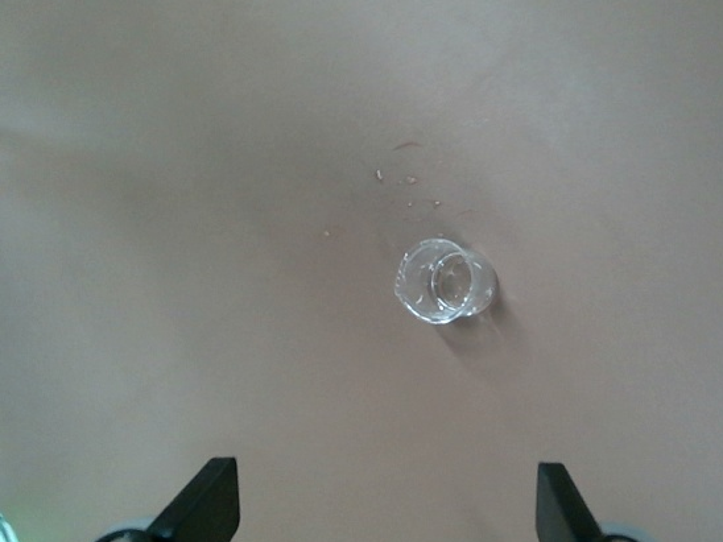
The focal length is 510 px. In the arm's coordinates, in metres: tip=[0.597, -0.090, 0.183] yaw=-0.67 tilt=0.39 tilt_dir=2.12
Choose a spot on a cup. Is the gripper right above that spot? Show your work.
Cup: at (446, 284)
Where the gripper would land: (507, 381)
Offset right in the picture ≈ -0.041 m
Offset up in the picture ≈ 0.065 m
Picture right, in the arm's axes = (cos(yaw), sin(yaw)) = (cos(-0.67), sin(-0.67)) = (0.784, -0.621)
Picture up, in the arm's axes = (-sin(yaw), cos(yaw)) = (0.621, 0.784)
Move = offset right × picture right + offset up × picture up = -0.041 × (0.784, -0.621) + 0.065 × (0.621, 0.784) = (0.008, 0.076) m
Target = tip + move = (0.597, -0.090) + (0.008, 0.076) = (0.605, -0.014) m
Distance to move = √(0.008² + 0.076²) = 0.076 m
Lined up (within 0.02 m)? 0.076 ≥ 0.02, so no
